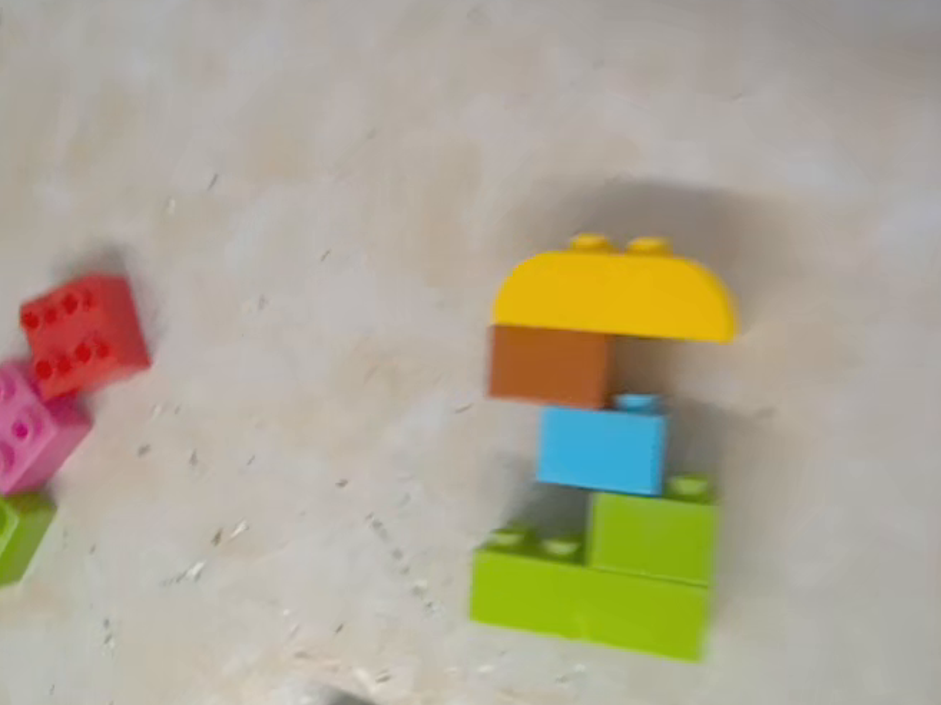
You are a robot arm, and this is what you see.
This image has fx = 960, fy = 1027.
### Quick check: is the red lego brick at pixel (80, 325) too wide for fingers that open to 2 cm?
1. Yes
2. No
1

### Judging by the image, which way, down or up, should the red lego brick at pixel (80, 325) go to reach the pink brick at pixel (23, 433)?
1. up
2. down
2

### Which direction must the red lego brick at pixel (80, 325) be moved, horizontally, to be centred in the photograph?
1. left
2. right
2

